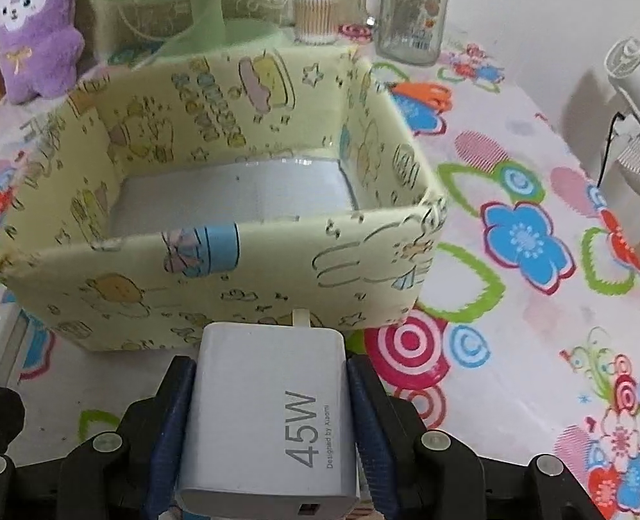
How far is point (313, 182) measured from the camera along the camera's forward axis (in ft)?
0.932

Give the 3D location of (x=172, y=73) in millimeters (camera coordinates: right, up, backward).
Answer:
(-93, 123, -225)

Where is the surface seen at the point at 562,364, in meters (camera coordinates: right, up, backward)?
(0.158, -0.065, -0.214)

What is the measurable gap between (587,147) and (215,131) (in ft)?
2.875

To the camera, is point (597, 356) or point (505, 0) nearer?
point (597, 356)

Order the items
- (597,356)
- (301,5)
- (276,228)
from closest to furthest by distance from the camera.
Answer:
(276,228)
(597,356)
(301,5)

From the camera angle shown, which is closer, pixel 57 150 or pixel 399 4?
pixel 57 150

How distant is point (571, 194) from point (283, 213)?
26.1cm

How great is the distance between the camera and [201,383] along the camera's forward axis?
10.0 cm

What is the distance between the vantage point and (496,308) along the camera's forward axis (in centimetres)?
23.7

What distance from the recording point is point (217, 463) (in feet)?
0.269

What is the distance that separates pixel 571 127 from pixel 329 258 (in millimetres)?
826

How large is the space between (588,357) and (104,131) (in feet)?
1.213

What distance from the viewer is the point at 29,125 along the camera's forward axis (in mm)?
362

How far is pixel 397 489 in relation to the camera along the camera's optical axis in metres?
0.068

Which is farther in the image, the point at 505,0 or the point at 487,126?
the point at 505,0

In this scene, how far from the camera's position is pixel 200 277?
0.154m

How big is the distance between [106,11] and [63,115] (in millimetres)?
369

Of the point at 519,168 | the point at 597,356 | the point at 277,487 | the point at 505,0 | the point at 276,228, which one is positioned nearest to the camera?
the point at 277,487

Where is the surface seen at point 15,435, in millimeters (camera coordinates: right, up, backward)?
(-108, -64, -100)

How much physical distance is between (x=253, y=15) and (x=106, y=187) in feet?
1.256

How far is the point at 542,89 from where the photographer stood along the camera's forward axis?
62.2 centimetres

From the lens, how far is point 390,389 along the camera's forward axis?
20.7 centimetres
